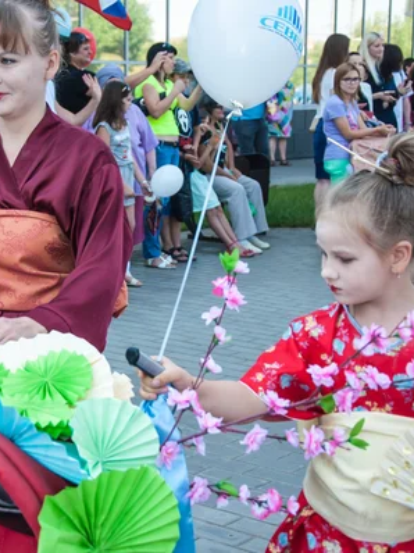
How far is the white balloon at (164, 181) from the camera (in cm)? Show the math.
Endpoints: (166, 164), (166, 197)
Actual span ≈ 27.9 cm
Apparent span = 197 - 164 = 33 px
Focal length ≈ 1040 px
Distance from the camera = focal length × actual span / apparent span = 1040 × 27.9 / 33 = 879.3 cm
